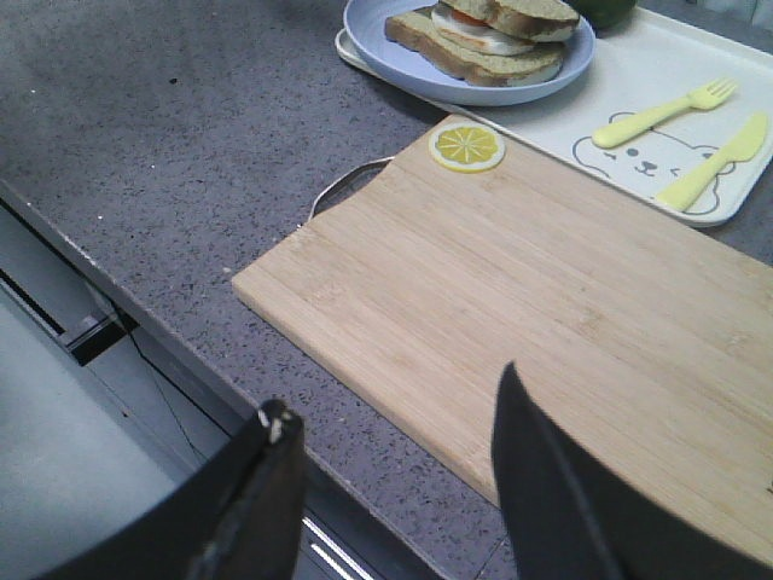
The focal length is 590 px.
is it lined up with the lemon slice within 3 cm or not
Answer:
no
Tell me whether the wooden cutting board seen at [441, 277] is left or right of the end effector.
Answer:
right
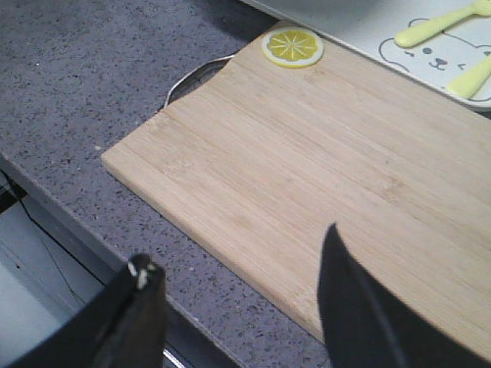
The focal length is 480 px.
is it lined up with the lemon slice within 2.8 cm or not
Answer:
no
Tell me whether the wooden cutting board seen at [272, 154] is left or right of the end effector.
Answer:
right
